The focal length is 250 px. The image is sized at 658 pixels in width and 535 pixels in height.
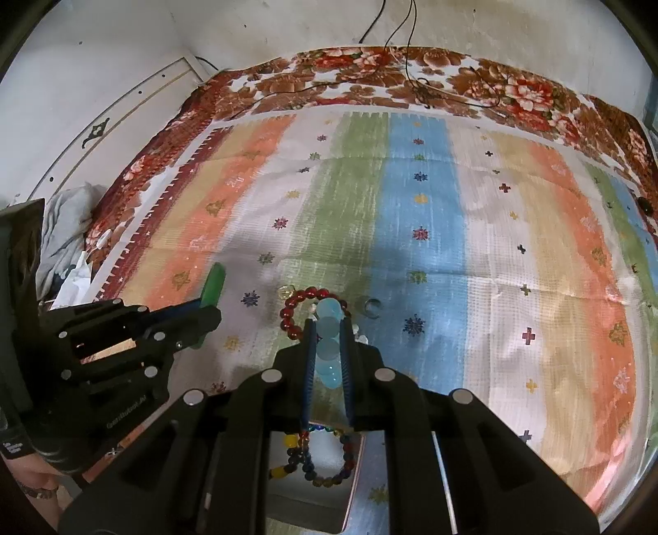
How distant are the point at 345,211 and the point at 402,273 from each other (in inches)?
4.73

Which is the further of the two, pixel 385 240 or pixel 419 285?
pixel 385 240

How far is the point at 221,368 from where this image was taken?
0.818 feet

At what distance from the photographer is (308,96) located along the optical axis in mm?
588

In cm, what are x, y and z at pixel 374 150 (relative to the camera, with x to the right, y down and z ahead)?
(8.0, -20.4, 40.9)

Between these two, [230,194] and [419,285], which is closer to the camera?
[419,285]

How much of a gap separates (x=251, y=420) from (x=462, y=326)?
24.0cm

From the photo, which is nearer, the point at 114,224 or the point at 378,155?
the point at 378,155

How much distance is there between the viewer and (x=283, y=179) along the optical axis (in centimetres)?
40.2

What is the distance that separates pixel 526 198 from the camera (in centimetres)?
30.0

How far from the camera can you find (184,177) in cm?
48.2

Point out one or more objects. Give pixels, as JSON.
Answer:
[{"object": "small silver ring", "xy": [371, 307]}, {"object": "pale blue bead bracelet", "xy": [329, 329]}, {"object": "dark red bead bracelet", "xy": [304, 296]}, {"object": "shallow tray", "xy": [323, 503]}]

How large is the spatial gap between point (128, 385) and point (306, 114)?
0.609 metres

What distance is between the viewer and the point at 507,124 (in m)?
0.425

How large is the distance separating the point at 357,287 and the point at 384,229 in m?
0.087

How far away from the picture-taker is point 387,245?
301 millimetres

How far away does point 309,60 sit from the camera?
0.702 meters

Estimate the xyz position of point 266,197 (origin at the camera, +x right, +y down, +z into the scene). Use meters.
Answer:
(-0.100, -0.109, 0.383)
